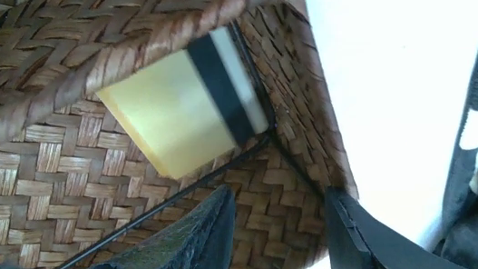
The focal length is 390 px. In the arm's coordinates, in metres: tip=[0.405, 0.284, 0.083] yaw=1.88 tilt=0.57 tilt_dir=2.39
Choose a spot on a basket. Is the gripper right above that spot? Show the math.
Basket: at (33, 177)
Spot straight below the gripper: (228, 122)
Error right in the picture ≈ -0.085 m
Error up in the picture ≈ -0.009 m
Picture right, in the arm's axes = (cos(yaw), sin(yaw)) = (cos(1.88), sin(1.88)) = (-0.304, 0.953)
Picture up, in the arm's axes = (-sin(yaw), cos(yaw)) = (-0.953, -0.304)
Move = error right × picture right + error up × picture up = -0.085 × (-0.304, 0.953) + (-0.009) × (-0.953, -0.304) = (0.034, -0.078) m
Goal = tip + move = (0.405, 0.284) + (0.034, -0.078) = (0.439, 0.206) m
Distance to move = √(0.034² + (-0.078)²) = 0.085 m
Lined up (within 0.02 m)? 0.085 ≥ 0.02, so no
